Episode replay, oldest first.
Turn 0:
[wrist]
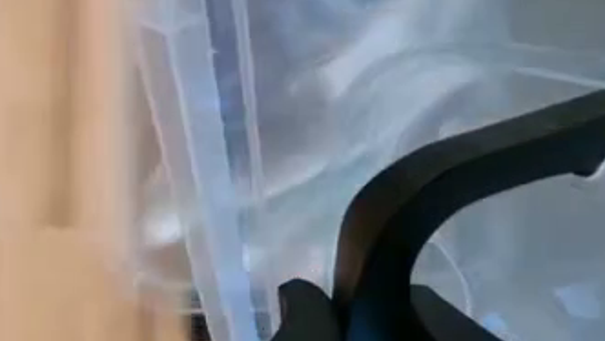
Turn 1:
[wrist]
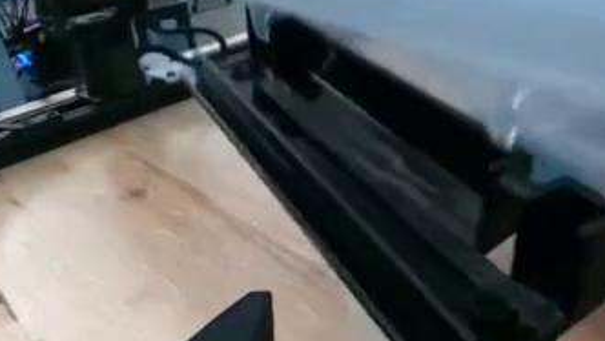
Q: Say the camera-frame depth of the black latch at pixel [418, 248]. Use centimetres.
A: 8.6 centimetres
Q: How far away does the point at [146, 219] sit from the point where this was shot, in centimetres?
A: 37.3 centimetres
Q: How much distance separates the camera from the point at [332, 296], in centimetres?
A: 26.8 centimetres
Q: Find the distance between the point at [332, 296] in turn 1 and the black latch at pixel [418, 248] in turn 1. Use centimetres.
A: 18.7 centimetres
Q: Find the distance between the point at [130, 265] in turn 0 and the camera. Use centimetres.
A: 38.1 centimetres
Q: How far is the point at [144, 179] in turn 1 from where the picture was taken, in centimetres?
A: 43.0 centimetres
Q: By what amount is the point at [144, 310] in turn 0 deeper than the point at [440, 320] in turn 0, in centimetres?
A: 29.1 centimetres
